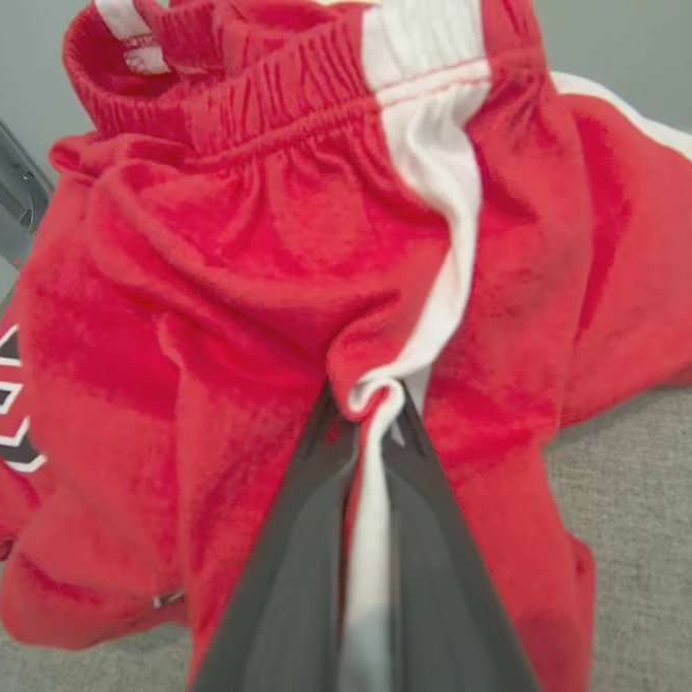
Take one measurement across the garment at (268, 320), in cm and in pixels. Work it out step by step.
Physical size ≈ 14.4 cm
Opposite edges: (21, 270), (632, 394)
Apparent size = sqrt((632 - 21)^2 + (394 - 270)^2) = 623 px
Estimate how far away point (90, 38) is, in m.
0.16
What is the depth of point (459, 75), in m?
0.09
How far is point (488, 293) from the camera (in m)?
0.10
